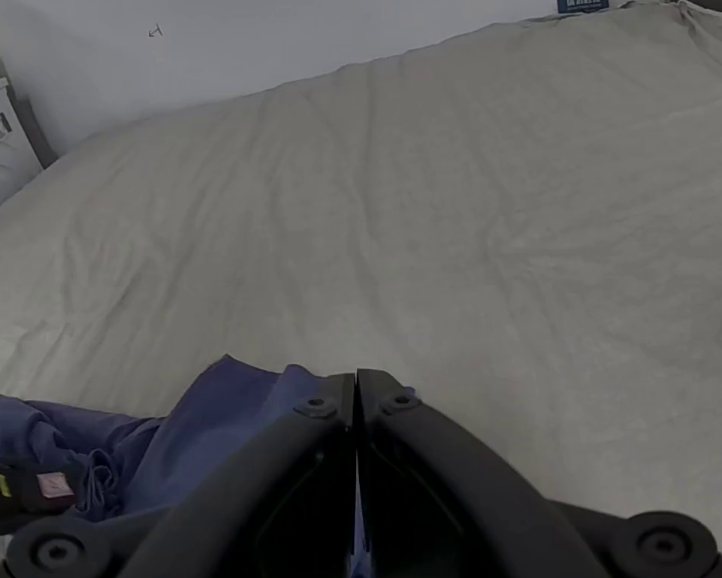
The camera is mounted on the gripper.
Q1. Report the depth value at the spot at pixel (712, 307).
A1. About 10 in

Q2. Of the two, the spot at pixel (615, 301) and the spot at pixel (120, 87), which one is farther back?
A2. The spot at pixel (120, 87)

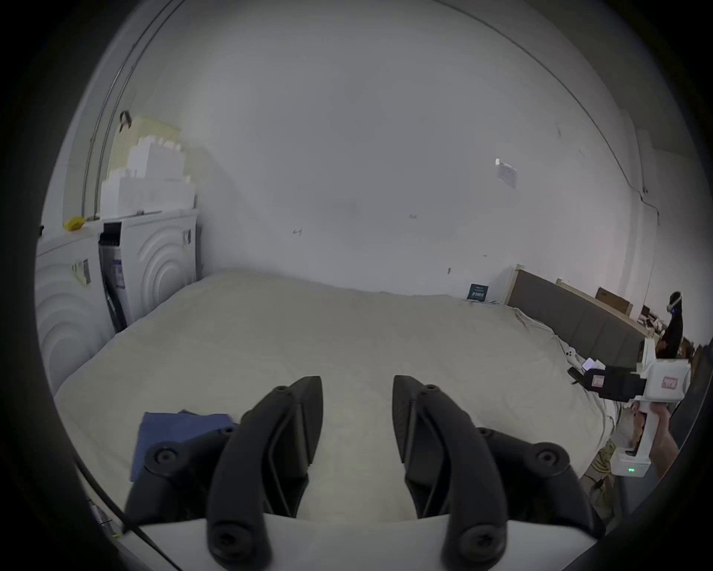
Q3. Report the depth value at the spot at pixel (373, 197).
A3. About 44 in

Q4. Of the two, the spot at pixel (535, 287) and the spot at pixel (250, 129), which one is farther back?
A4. The spot at pixel (535, 287)

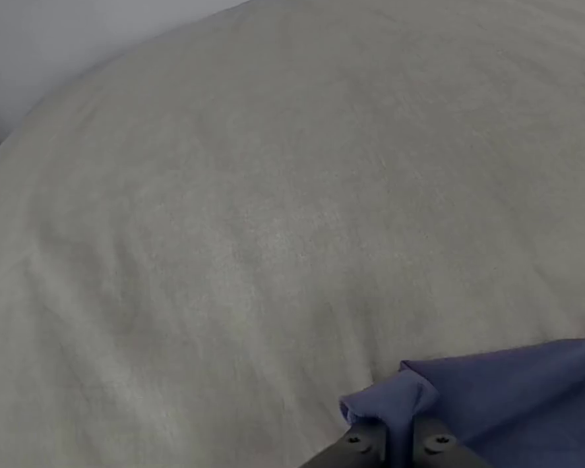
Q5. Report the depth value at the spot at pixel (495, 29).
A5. About 9 in

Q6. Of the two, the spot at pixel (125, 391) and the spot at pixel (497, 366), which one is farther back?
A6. The spot at pixel (125, 391)

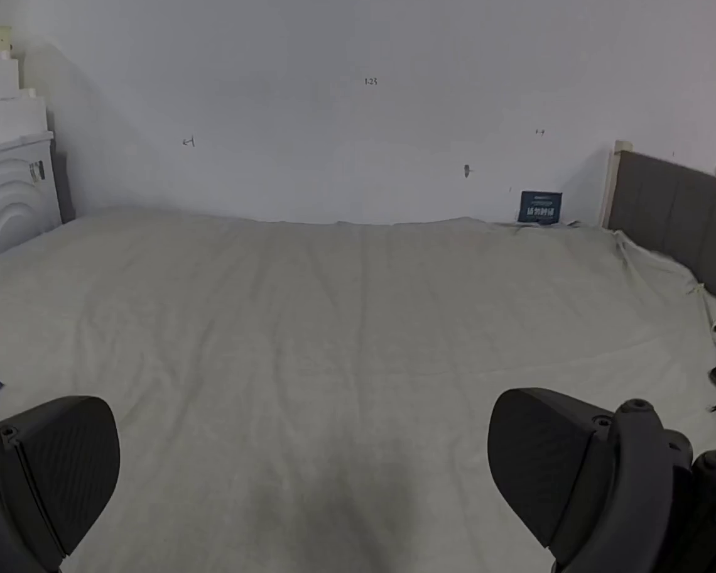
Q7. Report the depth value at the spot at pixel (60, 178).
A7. About 45 in

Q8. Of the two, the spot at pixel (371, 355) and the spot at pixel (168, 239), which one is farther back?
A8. The spot at pixel (168, 239)

